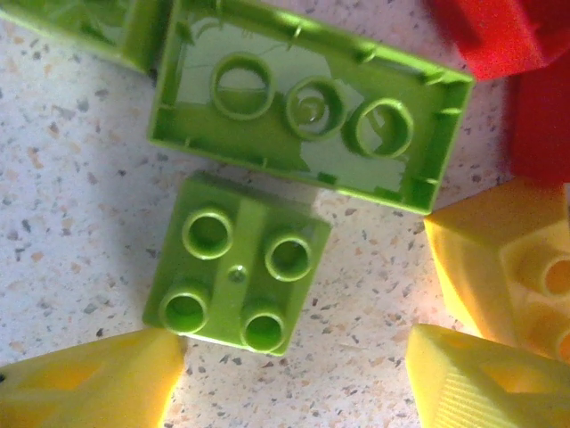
| TCP to the upturned long green brick at (312, 102) along tool axis | 1.1 cm |
| the yellow brick at (508, 268) from fingertips, gripper axes | 4.7 cm to the right, 2.9 cm up, 0.6 cm back |
| Up/down (gripper camera) from the gripper's centerline to the small lime green brick at (236, 264) | up |
| the small lime green brick at (236, 264) left or right of hand | left |
| estimated depth of the small lime green brick at (236, 264) | 7.0 cm |
| in-plane offset from the gripper's centerline to the upturned long green brick at (312, 102) | 0.4 cm to the right, 6.0 cm up |
